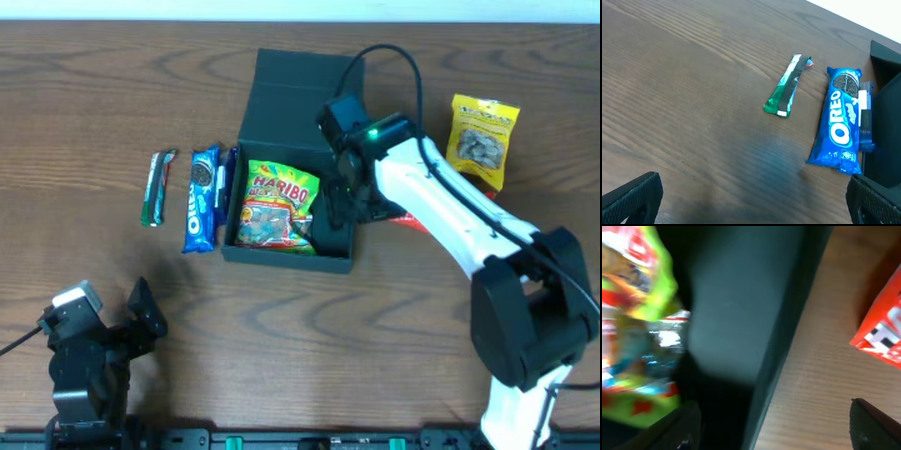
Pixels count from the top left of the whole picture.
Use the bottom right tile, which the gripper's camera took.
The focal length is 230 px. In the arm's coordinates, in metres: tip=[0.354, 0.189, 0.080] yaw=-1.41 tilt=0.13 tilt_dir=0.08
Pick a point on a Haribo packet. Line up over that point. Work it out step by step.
Haribo packet: pixel (608, 315)
Spot straight below the gripper: (771, 346)
Error right in the image ≈ -0.102 m
Error up in the image ≈ 0.032 m
Image right, in the arm's axes = (cos(yaw), sin(yaw)) = (cos(-1.41), sin(-1.41)) = (0.160, -0.987)
Image up, in the arm's axes = (-sin(yaw), cos(yaw)) = (0.987, 0.160)
Move = error right × image right + error up × image up = -0.102 × (0.160, -0.987) + 0.032 × (0.987, 0.160) = (0.015, 0.106) m
New position = tip + move = (0.354, 0.189) + (0.015, 0.106) = (0.369, 0.295) m
Distance to move = √(0.015² + 0.106²) = 0.107 m
Lined up already (within 0.02 m)? 0.107 ≥ 0.02, so no
